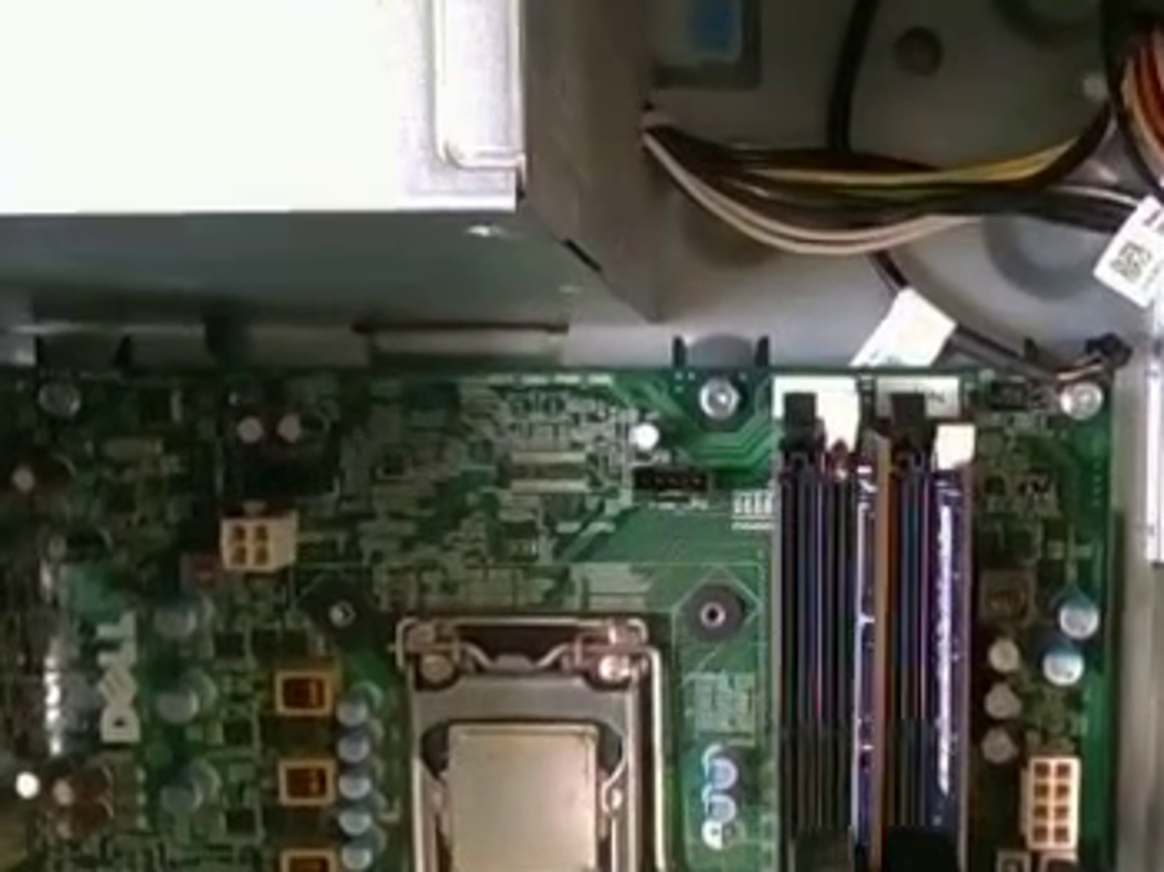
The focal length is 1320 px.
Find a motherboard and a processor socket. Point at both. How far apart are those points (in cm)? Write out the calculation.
Motherboard: at (453, 680), depth ~ 26.4 cm
Processor socket: at (537, 707), depth ~ 26.3 cm
Offset across the image ~ 1.8 cm
Depth offset = 26.4 - 26.3 = 0.1 cm
Total distance = sqrt(offset across the image**2 + depth offset**2) = sqrt(1.8**2 + 0.1**2) = 1.8 cm
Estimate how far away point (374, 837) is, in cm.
26.7
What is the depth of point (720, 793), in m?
0.27
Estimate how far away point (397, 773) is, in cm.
26.6
